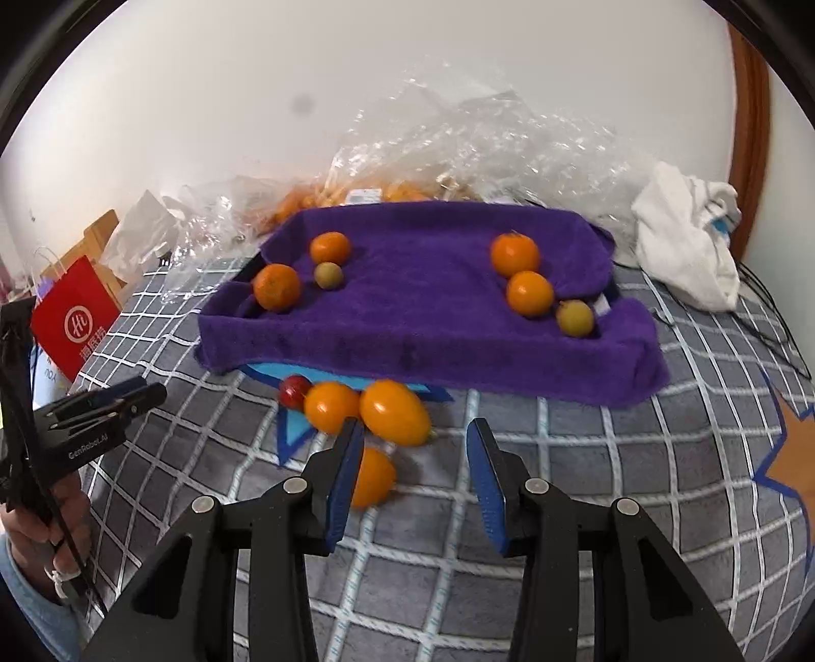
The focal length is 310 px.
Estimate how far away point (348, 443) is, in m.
0.093
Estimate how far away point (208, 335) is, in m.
0.209
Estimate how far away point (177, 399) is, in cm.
19.9
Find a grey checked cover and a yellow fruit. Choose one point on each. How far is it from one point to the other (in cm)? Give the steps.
Grey checked cover: at (414, 582), depth ≈ 11.4 cm
Yellow fruit: at (391, 410), depth ≈ 15.8 cm
Gap across the image ≈ 7.6 cm
Depth gap = 15.8 - 11.4 = 4.4 cm
Total distance = √(gap across the image² + depth gap²) = √(7.6² + 4.4²) = 8.8 cm
